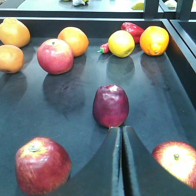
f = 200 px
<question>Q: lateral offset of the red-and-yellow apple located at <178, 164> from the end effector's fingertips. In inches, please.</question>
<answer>About 3.2 in to the right, I think.</answer>
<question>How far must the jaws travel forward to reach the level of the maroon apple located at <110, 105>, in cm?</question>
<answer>Estimated 24.1 cm.</answer>
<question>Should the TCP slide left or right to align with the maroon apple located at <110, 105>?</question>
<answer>Confirmed: left.</answer>
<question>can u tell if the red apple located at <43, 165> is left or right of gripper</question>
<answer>From what I can see, left.</answer>
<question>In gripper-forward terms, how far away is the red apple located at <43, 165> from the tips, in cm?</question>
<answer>11.5 cm from the fingertips.</answer>
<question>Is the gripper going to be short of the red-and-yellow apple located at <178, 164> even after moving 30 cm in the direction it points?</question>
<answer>no</answer>
